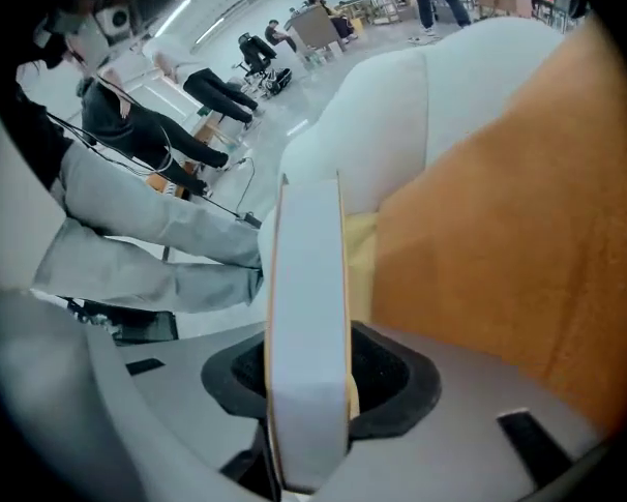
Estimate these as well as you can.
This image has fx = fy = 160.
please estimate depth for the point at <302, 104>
1.102 metres

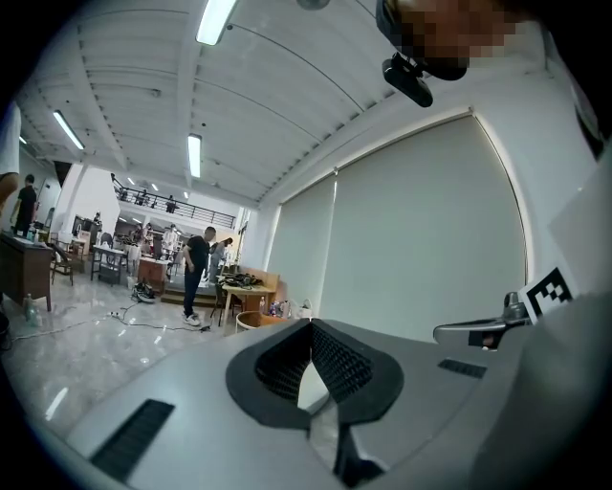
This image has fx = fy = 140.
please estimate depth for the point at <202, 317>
2.021 metres

